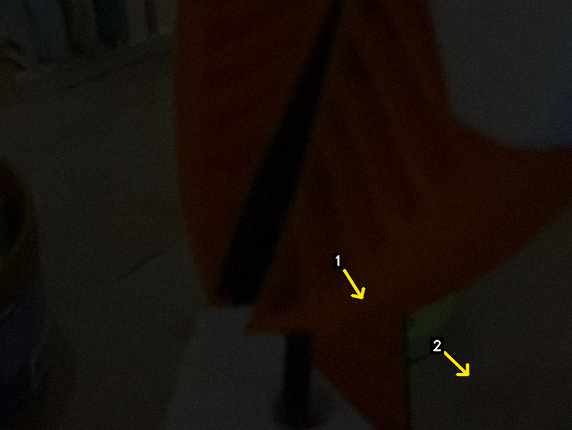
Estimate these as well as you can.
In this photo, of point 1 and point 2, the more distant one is point 2.
